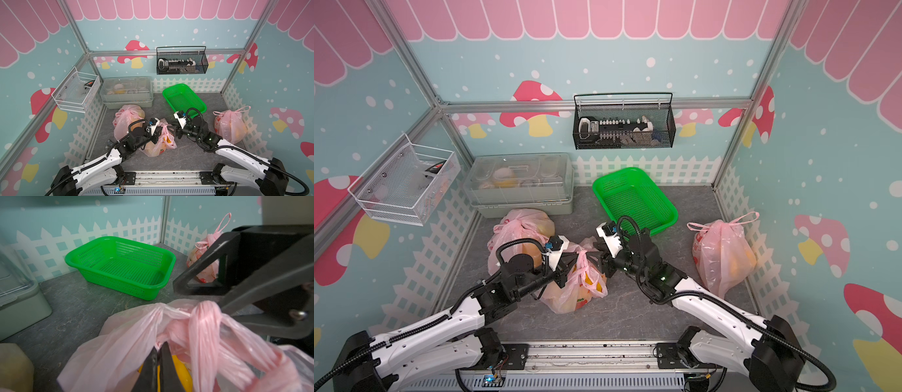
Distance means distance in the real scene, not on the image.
point (219, 306) ↔ point (174, 241) distance = 817 millimetres
sensor-to-point (219, 267) distance = 124 millimetres
camera range gap point (174, 241) over point (145, 215) = 136 millimetres
